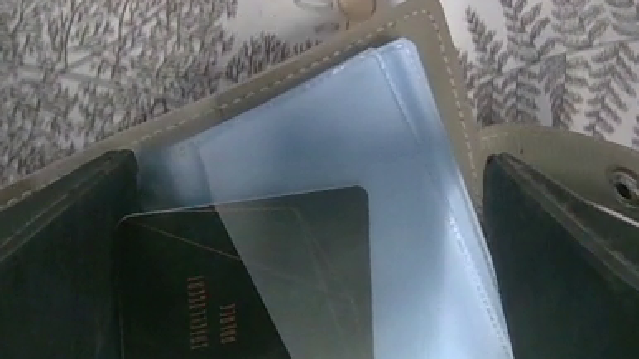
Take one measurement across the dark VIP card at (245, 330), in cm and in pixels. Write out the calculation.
Physical span ≈ 5.4 cm
Opposite edges: (122, 335), (371, 326)
Apparent span = √((371 - 122)² + (335 - 326)²) = 249 px
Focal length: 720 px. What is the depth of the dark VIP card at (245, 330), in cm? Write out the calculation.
Distance = focal length · physical span / apparent span = 720 · 5.4 / 249 = 15.6 cm
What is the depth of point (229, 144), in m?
0.146
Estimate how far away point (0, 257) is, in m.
0.089
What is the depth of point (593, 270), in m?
0.091
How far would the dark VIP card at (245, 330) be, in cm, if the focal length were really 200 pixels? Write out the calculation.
Distance = focal length · physical span / apparent span = 200 · 5.4 / 249 = 4.3 cm
